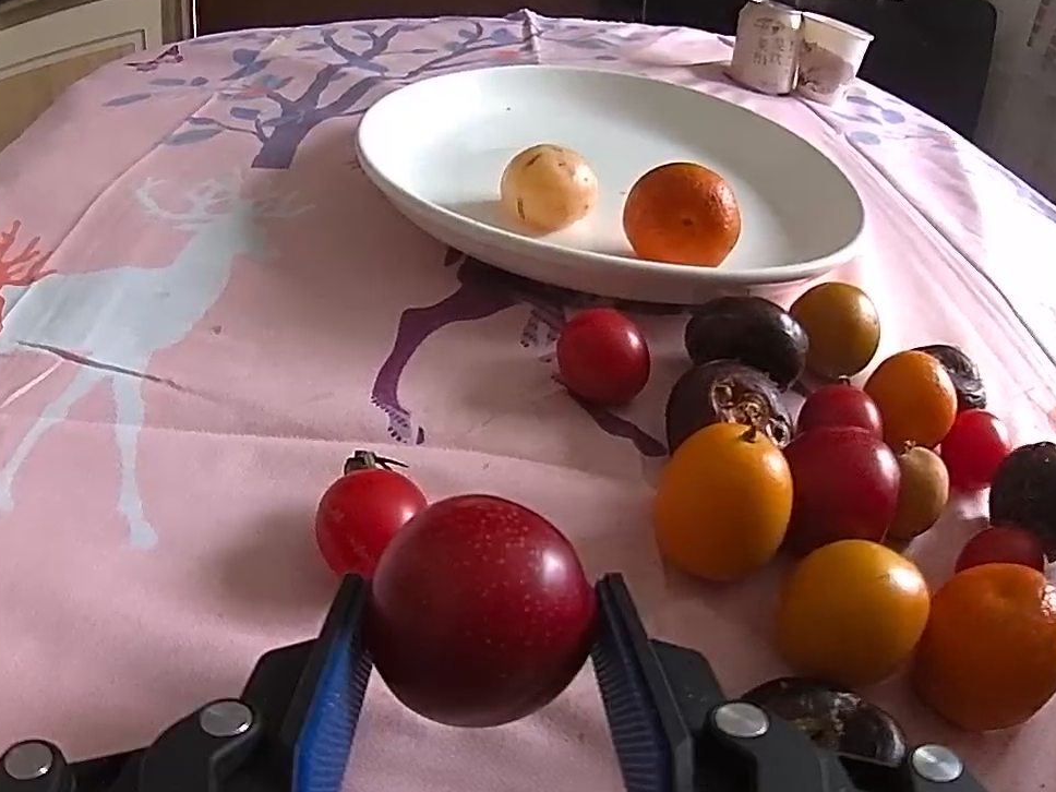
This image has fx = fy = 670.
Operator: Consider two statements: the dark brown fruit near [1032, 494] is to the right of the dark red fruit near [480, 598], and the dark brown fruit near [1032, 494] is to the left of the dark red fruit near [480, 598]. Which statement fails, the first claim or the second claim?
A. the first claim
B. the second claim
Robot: B. the second claim
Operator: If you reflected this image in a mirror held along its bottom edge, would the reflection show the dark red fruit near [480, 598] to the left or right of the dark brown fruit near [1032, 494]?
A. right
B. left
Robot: B. left
